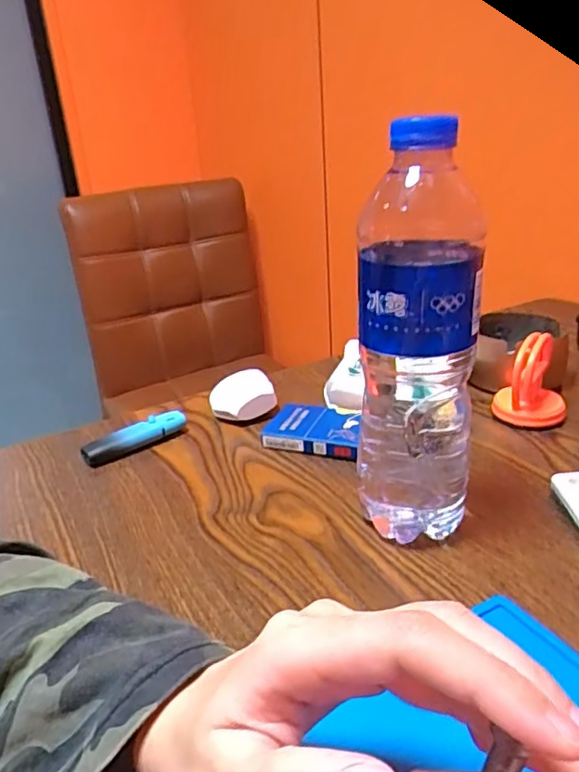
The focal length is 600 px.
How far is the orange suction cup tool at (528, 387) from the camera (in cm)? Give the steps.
Opposite edges: (534, 332), (534, 429)
True span parallel to the image plane ≈ 7.6 cm
Apparent span = 429 - 332 = 97 px
Depth = focal length · true span / apparent span = 600 · 7.6 / 97 = 47.0 cm
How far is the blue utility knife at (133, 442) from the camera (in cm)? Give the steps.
Opposite edges: (83, 459), (185, 415)
True span parallel to the image plane ≈ 8.8 cm
Apparent span = √((185 - 83)² + (459 - 415)²) = 111 px
Depth = focal length · true span / apparent span = 600 · 8.8 / 111 = 47.6 cm
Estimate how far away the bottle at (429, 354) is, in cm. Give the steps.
Opposite edges: (413, 116), (413, 542)
True span parallel to the image plane ≈ 23.5 cm
Apparent span = 542 - 116 = 426 px
Depth = focal length · true span / apparent span = 600 · 23.5 / 426 = 33.1 cm
